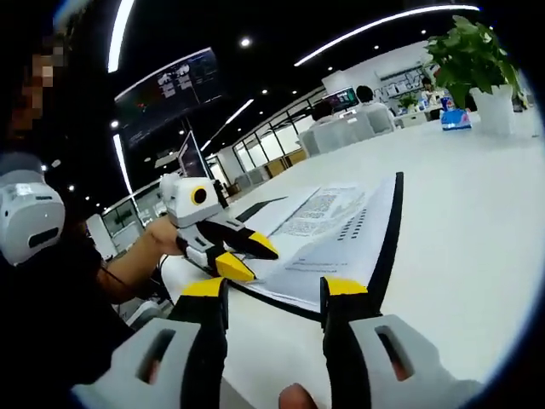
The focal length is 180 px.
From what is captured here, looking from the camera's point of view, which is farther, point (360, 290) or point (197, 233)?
point (197, 233)

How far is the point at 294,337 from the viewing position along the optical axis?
109mm

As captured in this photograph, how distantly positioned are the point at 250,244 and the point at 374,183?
0.252m

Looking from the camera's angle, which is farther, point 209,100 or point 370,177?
point 209,100

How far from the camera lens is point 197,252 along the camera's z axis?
204 millimetres

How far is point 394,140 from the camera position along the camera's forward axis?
604mm

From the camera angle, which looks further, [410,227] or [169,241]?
[169,241]

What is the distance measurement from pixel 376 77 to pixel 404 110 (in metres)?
2.148

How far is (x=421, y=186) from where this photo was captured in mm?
209

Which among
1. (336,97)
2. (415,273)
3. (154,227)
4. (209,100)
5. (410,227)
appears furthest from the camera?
(336,97)

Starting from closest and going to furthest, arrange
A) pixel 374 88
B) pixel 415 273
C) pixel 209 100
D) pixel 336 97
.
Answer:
pixel 415 273, pixel 209 100, pixel 336 97, pixel 374 88

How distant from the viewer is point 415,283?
9.3 centimetres

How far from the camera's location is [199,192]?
0.244 metres

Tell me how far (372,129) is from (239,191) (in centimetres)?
497.5

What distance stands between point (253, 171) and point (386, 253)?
5.639 meters

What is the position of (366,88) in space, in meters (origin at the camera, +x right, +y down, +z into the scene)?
(1.202, -1.466, 1.743)

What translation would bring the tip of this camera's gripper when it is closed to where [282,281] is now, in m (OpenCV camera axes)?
(-0.002, 0.030, 0.051)

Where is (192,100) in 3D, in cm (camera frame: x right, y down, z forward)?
(-39.8, -49.7, 71.9)

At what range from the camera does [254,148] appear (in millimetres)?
5518

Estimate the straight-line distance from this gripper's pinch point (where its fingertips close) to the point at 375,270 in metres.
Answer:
0.079

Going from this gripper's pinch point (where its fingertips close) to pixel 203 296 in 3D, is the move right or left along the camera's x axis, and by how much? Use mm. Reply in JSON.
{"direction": "left", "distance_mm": 48}

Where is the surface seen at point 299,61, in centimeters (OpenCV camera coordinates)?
(54.9, -297.8, 293.3)

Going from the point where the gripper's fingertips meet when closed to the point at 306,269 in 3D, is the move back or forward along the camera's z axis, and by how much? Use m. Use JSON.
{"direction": "forward", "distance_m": 0.053}

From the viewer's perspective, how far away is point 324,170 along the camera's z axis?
65.1 centimetres

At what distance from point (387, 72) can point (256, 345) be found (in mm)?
5429

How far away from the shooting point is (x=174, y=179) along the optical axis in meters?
0.238

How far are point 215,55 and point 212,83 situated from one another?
194 millimetres
